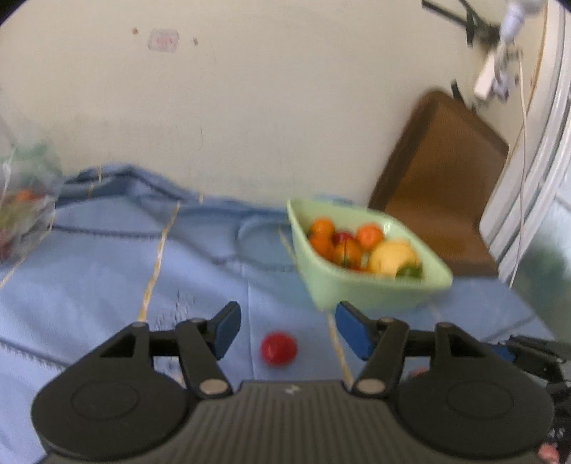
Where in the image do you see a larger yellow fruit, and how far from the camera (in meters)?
(393,255), 0.259 meters

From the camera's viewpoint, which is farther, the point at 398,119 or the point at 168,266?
the point at 398,119

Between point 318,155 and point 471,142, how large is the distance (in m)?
0.30

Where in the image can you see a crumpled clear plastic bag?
[25, 207]

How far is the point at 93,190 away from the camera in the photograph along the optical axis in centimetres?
25.3

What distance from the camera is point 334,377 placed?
179 millimetres

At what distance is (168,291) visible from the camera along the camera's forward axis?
0.659 ft

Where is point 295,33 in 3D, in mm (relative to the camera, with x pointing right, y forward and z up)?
(3, 241, 251)

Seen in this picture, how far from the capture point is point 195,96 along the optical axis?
0.854 feet

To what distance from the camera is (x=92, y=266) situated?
0.19 metres

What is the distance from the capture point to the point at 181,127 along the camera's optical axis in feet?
0.91

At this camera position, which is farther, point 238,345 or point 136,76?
point 136,76

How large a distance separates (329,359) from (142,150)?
0.31 meters

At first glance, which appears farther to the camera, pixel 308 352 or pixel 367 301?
pixel 367 301

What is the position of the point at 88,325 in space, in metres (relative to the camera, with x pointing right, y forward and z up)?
(-0.148, 0.145, -0.058)

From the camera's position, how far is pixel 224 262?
0.25 metres

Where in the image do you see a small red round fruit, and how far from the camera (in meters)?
(278,348), 0.169 meters

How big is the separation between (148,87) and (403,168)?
373mm

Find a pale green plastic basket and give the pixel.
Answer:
(371, 282)

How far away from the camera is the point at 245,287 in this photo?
0.23 meters

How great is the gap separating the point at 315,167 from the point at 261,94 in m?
0.13
